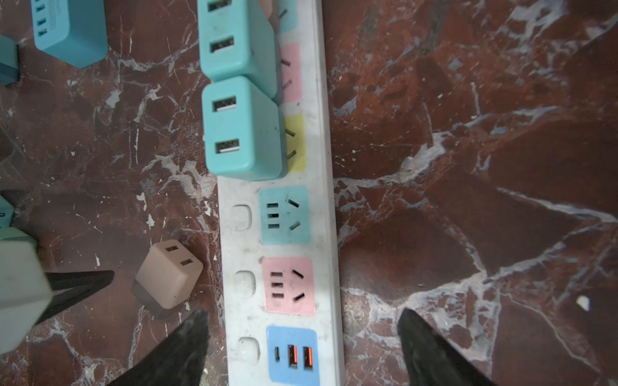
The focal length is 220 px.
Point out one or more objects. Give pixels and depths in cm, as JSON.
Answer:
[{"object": "red marble tabletop", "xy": [468, 166], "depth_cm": 13.8}, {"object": "teal cube charger", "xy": [242, 130], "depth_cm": 9.6}, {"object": "long white power strip", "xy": [231, 254], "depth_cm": 15.0}]

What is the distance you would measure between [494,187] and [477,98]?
0.053 m

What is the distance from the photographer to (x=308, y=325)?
136 millimetres

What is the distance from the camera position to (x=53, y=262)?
0.817 feet

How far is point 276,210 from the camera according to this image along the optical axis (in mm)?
141

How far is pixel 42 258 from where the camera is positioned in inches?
10.01

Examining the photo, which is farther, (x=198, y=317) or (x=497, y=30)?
(x=497, y=30)

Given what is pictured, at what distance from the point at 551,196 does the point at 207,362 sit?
0.276 metres

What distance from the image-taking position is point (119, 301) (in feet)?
0.725

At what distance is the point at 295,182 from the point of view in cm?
13.7

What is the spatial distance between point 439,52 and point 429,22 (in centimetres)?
2.0

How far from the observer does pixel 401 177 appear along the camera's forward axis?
5.85 inches

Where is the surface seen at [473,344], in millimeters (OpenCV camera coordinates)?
(110, 89, 138)

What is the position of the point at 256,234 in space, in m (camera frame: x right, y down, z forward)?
(-0.030, 0.025, 0.145)

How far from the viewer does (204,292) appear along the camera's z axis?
19.3 cm

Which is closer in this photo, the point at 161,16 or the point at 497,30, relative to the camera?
the point at 497,30

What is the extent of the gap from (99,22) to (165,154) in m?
0.146

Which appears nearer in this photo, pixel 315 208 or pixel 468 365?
pixel 468 365
